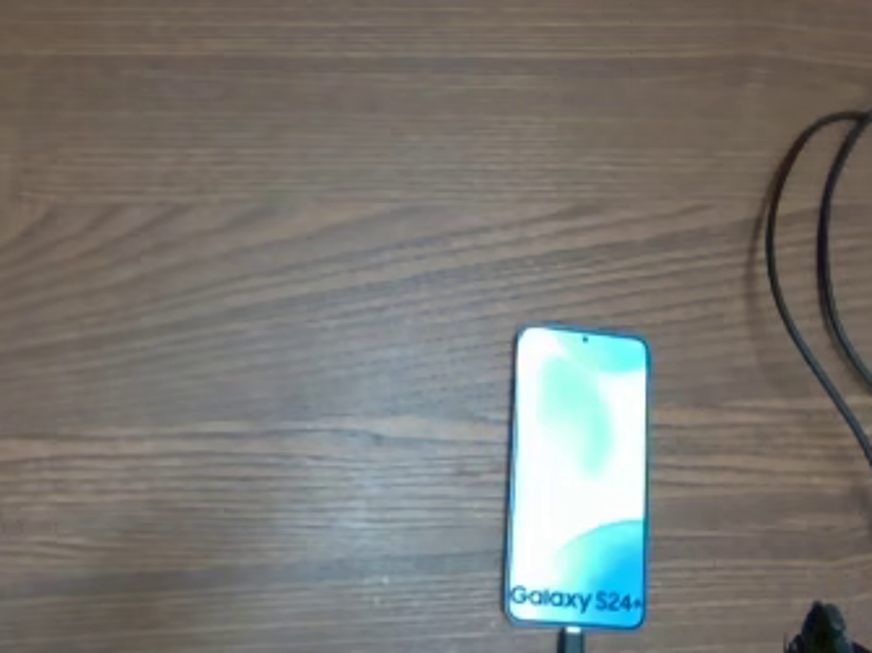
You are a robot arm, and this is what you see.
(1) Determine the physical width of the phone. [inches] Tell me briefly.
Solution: In reality, the phone is 2.9 inches wide.
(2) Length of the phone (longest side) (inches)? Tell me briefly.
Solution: The overall length of the phone works out to 6.2 inches.
